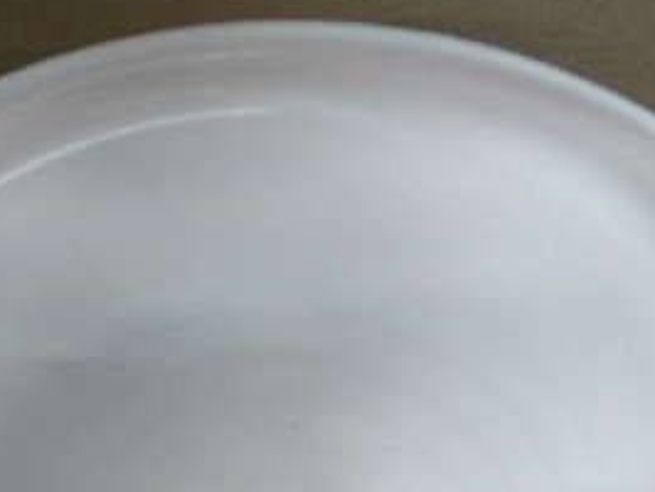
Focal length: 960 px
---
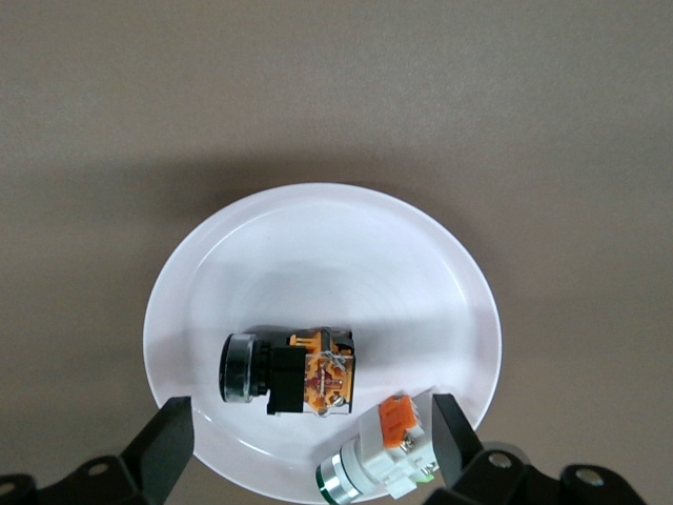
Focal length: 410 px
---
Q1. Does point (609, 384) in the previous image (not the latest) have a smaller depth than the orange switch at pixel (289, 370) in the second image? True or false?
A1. True

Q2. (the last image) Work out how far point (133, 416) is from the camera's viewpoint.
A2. 0.241 m

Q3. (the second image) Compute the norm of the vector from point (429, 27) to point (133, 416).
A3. 0.265 m

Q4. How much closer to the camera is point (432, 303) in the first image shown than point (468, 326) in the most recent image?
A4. 0.079 m

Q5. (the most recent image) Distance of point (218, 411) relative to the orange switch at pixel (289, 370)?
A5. 0.067 m

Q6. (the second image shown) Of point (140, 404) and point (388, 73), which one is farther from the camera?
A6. Point (140, 404)

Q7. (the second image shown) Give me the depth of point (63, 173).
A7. 0.203 m

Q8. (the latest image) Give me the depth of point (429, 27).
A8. 0.185 m

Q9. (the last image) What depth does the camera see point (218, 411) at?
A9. 0.233 m

